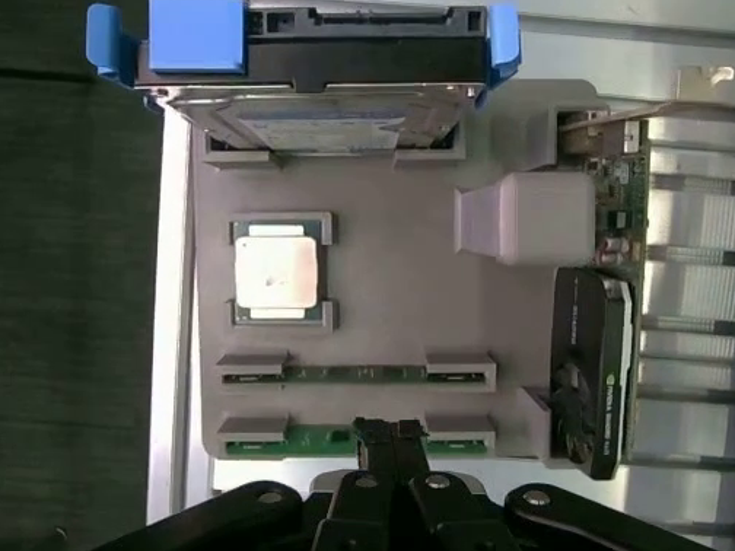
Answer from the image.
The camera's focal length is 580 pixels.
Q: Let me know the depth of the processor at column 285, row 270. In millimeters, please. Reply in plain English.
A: The processor at column 285, row 270 lies at roughly 298 millimeters from the camera.
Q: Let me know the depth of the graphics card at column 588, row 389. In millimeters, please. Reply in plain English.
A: The graphics card at column 588, row 389 lies at roughly 255 millimeters from the camera.
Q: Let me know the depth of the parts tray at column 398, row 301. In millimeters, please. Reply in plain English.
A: The parts tray at column 398, row 301 lies at roughly 313 millimeters from the camera.
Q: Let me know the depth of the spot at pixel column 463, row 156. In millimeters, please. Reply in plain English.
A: The spot at pixel column 463, row 156 lies at roughly 268 millimeters from the camera.
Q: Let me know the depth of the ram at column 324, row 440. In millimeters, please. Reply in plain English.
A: The ram at column 324, row 440 lies at roughly 306 millimeters from the camera.
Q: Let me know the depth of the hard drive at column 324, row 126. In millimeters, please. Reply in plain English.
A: The hard drive at column 324, row 126 lies at roughly 214 millimeters from the camera.
